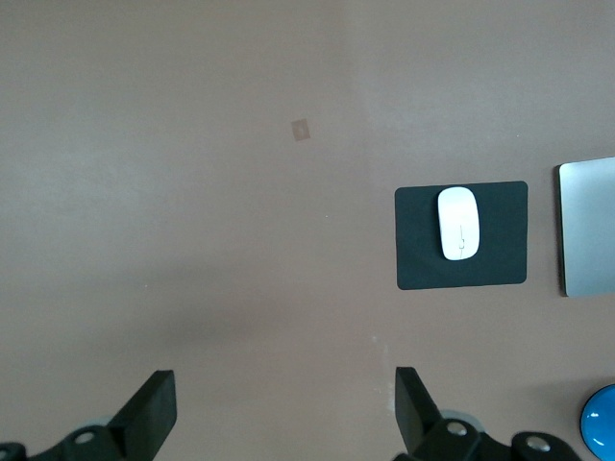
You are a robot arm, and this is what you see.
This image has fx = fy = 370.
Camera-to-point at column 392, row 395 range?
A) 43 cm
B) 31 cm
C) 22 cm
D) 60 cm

D) 60 cm

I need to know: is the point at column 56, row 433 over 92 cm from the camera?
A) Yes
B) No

B) No

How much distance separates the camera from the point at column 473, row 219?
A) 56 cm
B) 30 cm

A) 56 cm

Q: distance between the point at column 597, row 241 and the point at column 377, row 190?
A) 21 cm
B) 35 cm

B) 35 cm

